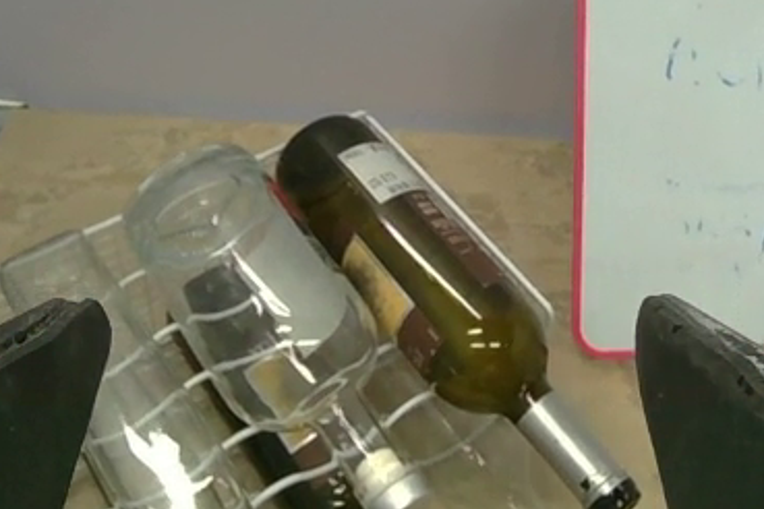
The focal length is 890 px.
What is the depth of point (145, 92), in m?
0.802
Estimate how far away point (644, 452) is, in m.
0.626
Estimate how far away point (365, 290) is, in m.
0.517
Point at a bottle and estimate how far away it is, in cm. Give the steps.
Location: (462, 327)
Edge pixels: (412, 365), (510, 282)
Size in pixels = √((510 - 412)² + (365 - 282)²) = 128 px
Actual size ≈ 7.1 cm
Depth = focal length · actual size / size in pixels = 890 · 7.1 / 128 = 49.4 cm
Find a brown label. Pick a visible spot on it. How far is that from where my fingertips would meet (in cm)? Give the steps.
Where the fingertips would meet: pixel (365, 317), depth ≈ 14.8 cm
Brown label: pixel (396, 313), depth ≈ 50.2 cm
Forward = object depth - fingertip depth = 50.2 - 14.8 = 35.4 cm
Right of the fingertips ≈ -0.1 cm
Down from the fingertips ≈ 5.8 cm
Total distance = √(forward² + right² + down²) = √(35.4² + (-0.1)² + 5.8²) = 35.9 cm
